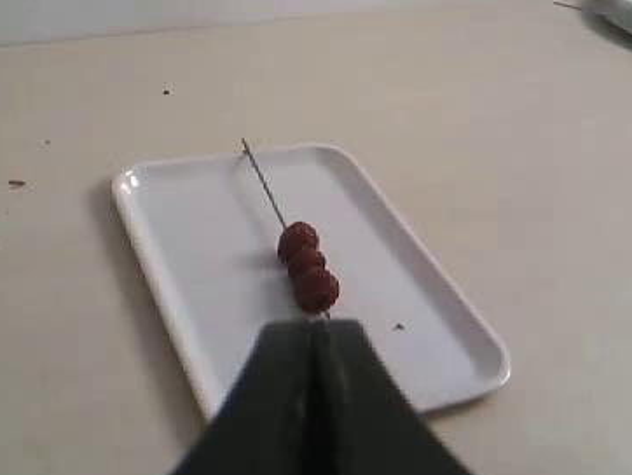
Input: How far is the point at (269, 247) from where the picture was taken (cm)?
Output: Around 59 cm.
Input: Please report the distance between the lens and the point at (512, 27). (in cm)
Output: The depth is 96 cm.
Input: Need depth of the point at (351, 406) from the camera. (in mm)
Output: It's 93 mm away.
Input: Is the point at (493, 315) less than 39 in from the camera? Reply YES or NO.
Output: YES
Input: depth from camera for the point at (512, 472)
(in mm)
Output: About 486 mm.
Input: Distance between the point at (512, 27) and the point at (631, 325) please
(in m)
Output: It's about 0.47 m.
